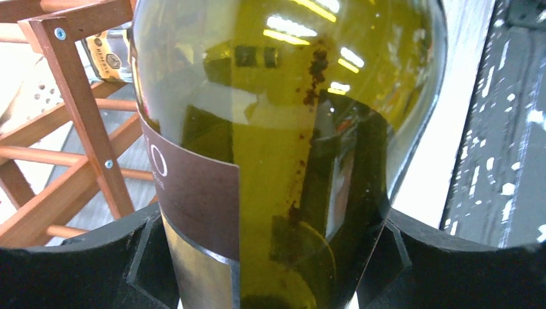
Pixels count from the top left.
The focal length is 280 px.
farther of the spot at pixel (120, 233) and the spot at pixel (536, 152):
The spot at pixel (536, 152)
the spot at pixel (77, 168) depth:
0.22 m
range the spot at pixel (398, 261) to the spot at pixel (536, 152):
0.36 m
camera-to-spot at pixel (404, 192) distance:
0.34 m
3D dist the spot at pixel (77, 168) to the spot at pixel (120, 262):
0.18 m
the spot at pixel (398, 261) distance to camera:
0.08 m
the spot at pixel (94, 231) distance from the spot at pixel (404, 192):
0.33 m
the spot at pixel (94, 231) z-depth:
0.08 m
